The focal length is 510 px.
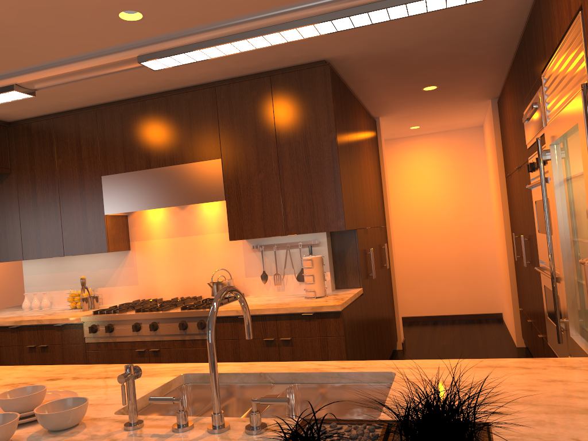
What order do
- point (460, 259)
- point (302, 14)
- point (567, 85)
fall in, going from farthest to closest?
point (460, 259)
point (567, 85)
point (302, 14)

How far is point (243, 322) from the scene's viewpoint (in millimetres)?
3396

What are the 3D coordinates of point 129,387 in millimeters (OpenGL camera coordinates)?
(-428, -436, -1325)

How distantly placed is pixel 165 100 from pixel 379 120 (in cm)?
262

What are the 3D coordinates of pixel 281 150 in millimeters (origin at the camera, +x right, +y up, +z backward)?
(-89, 503, -3674)

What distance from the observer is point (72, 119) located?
4.23m

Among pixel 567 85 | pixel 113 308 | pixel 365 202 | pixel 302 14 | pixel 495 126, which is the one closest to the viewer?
pixel 302 14

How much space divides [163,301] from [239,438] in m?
3.01

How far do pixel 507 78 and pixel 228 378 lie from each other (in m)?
3.66

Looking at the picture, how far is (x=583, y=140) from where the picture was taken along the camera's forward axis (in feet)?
6.63

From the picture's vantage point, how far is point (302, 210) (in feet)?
11.9

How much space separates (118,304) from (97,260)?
45 cm

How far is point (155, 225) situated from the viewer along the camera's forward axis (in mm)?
4339

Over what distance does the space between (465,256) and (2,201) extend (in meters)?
5.53

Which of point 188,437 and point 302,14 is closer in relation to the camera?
point 302,14

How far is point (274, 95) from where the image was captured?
3.69 meters

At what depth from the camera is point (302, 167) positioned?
3626mm

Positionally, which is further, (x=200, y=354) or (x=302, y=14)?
(x=200, y=354)

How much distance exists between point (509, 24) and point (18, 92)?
2.99m

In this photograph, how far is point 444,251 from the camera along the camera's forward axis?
702 cm

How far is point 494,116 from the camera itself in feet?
17.5

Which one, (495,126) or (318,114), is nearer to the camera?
(318,114)

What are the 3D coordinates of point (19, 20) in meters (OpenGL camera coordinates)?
(-1.40, 1.02, -2.59)
